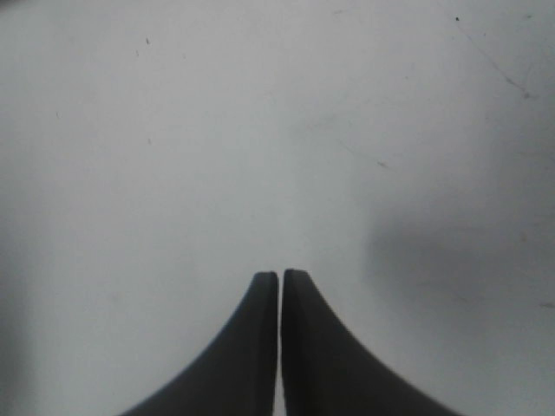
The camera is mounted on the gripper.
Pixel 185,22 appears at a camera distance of 229mm.
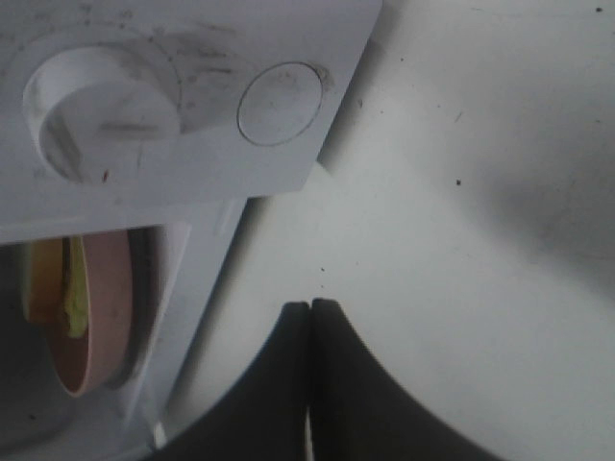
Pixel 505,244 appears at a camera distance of 161mm.
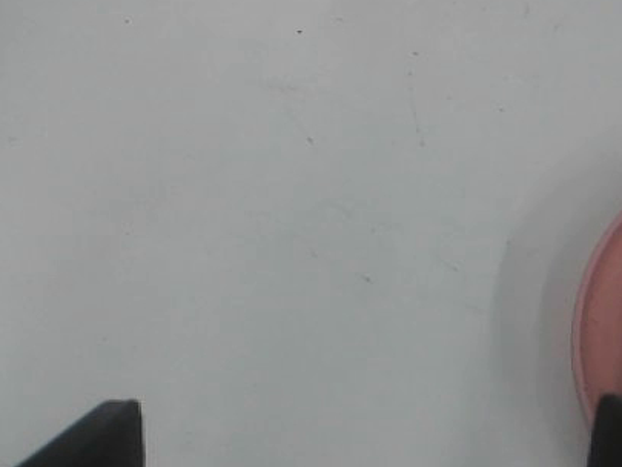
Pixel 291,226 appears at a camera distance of 393mm.
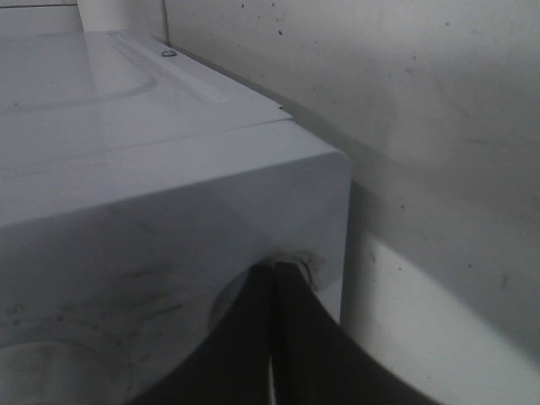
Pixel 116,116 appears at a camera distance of 140mm.
